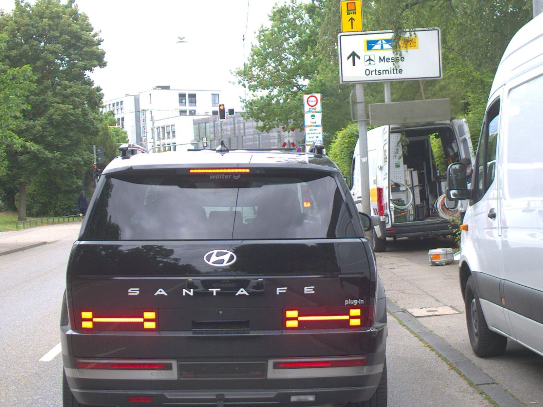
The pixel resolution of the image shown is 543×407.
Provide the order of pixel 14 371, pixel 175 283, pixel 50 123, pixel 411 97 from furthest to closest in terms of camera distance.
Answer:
pixel 50 123
pixel 411 97
pixel 14 371
pixel 175 283

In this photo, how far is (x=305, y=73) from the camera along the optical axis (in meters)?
63.4

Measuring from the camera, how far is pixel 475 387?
869cm

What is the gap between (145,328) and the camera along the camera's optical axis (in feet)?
19.9

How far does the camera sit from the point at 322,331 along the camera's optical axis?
6006 mm

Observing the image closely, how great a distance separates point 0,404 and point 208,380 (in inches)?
108

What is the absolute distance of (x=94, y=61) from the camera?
58.9m

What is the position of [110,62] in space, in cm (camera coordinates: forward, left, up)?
(6022, 836, 727)

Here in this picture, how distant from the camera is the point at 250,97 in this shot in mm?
64974

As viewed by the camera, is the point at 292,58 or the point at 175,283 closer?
the point at 175,283

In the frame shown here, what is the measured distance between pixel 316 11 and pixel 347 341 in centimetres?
6017

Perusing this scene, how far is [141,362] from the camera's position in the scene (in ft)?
19.6

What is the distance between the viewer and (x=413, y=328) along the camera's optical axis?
483 inches

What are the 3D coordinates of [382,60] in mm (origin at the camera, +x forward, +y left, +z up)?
(22880, -2185, 2794)

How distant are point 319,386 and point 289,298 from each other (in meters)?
0.48

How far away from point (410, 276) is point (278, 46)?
44.4 metres

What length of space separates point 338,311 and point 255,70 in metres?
57.1

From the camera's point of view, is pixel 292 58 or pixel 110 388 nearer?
pixel 110 388

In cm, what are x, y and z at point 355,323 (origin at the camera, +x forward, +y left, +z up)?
(605, -43, -62)

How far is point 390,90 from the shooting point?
75.0 ft

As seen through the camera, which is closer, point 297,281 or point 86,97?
point 297,281

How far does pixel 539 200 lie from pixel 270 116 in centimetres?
5772

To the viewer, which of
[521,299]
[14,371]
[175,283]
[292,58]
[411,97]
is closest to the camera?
[175,283]
